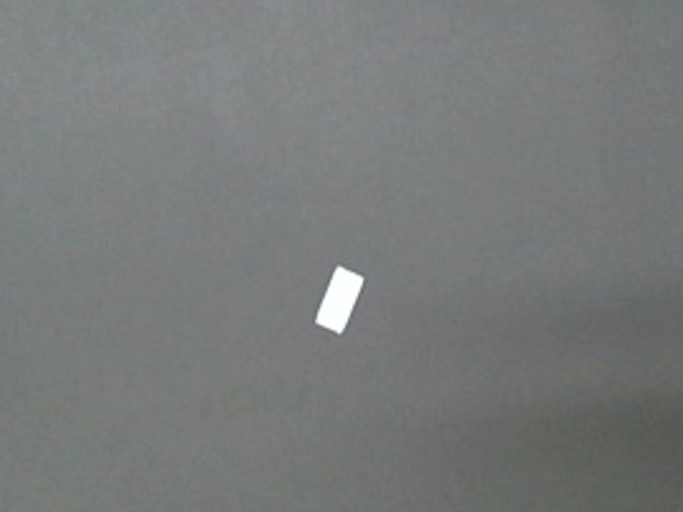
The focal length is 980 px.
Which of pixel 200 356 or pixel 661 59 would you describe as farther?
pixel 200 356

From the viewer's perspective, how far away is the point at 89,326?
1.944 feet

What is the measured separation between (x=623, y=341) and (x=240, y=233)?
231mm

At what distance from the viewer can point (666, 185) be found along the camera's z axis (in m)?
0.538

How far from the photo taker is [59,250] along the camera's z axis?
587mm

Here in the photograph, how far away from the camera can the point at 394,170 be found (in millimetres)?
556

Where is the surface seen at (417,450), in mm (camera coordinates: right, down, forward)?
(46, 115, 584)

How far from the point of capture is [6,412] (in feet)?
1.998

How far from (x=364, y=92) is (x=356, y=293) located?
0.381 feet

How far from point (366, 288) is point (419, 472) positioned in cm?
11.6

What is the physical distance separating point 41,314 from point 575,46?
1.140ft

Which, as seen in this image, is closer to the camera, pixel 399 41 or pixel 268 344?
pixel 399 41

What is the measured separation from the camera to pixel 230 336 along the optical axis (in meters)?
0.584

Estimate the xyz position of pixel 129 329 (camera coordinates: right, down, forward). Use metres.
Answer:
(-0.124, 0.043, 0.590)

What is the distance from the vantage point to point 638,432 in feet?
1.858

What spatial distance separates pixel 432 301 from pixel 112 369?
0.195 m

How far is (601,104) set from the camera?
21.08 inches

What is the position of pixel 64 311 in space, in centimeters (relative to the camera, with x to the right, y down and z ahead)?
(-16.3, 3.2, 59.3)

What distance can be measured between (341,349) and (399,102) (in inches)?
5.81

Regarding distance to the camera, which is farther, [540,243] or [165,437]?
[165,437]

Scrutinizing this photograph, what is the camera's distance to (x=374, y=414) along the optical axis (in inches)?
22.94
